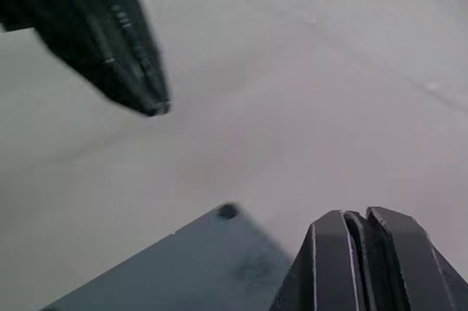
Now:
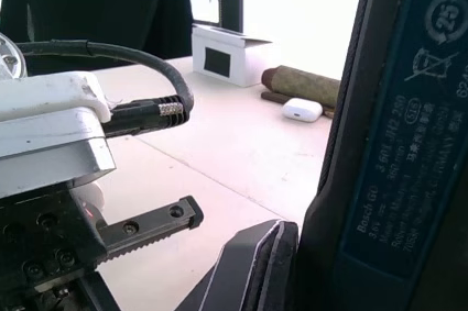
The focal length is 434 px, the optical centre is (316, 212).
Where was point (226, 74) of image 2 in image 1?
out of view
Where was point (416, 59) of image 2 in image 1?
out of view
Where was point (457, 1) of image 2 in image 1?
out of view
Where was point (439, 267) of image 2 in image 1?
out of view
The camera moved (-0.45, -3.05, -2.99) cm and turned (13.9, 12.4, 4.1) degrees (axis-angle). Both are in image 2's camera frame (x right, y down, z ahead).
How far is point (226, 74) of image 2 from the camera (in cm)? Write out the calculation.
Match in image 1: out of view, so can't triangulate
Depth by eye ≈ 67.1 cm
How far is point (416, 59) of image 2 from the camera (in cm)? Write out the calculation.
Match in image 1: out of view, so can't triangulate
Depth by eye ≈ 6.0 cm
